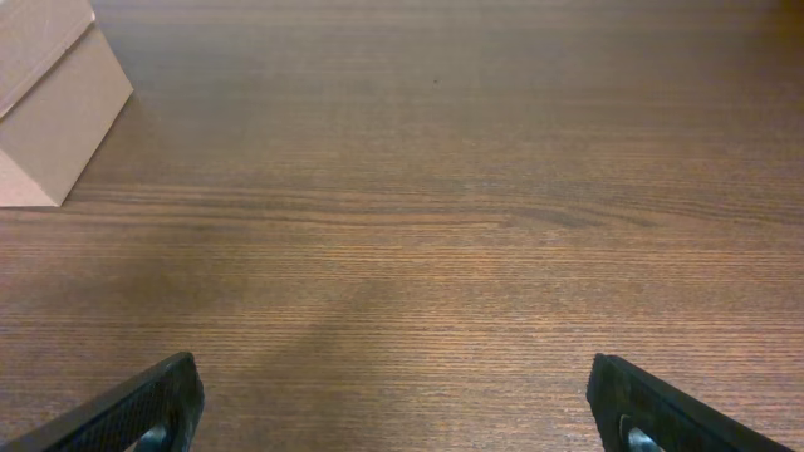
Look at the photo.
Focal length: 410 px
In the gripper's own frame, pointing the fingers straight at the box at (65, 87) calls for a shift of 23 cm left and 4 cm up.
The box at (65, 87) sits 31 cm from the gripper's fingertips.
